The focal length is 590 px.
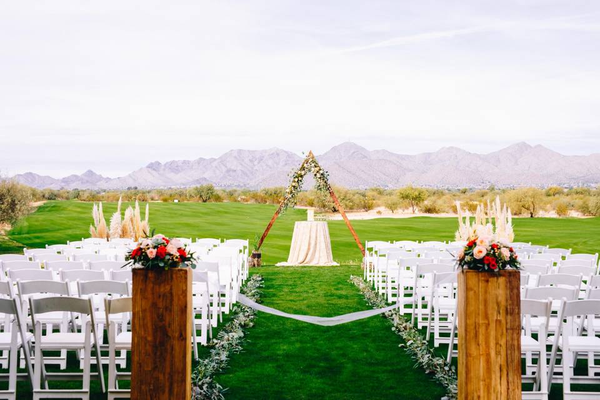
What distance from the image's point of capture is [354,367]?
6.11m

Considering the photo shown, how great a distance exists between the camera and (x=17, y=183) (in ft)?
72.0

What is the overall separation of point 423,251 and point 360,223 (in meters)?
26.9

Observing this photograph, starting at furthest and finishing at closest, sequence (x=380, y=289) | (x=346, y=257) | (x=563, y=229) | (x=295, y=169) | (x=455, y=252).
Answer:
(x=563, y=229) > (x=346, y=257) > (x=295, y=169) > (x=380, y=289) > (x=455, y=252)

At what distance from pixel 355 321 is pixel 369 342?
1.28m

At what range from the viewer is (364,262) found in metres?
14.8

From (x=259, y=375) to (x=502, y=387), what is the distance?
8.20 feet

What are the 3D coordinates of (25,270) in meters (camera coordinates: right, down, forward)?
(-2.95, 0.76, 6.30)

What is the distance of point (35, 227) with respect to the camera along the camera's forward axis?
3300 cm

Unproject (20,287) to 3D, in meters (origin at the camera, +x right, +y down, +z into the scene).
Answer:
(-2.57, 0.80, 5.38)

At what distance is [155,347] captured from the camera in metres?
4.12

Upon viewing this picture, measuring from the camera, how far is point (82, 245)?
42.0 feet

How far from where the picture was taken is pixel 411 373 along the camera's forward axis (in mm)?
5848

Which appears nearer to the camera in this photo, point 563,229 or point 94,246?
point 94,246

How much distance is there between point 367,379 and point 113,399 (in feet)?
7.77

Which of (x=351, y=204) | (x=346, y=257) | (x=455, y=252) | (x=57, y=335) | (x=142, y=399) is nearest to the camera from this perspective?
(x=142, y=399)

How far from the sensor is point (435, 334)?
7059 millimetres

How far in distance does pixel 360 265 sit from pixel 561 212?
31.9 m

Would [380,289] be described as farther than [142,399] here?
Yes

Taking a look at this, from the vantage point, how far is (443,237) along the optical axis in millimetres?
31625

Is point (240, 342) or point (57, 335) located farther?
point (240, 342)

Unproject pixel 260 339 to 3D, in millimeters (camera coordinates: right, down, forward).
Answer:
(-487, 1740, 7289)

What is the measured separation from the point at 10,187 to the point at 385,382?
19.7m
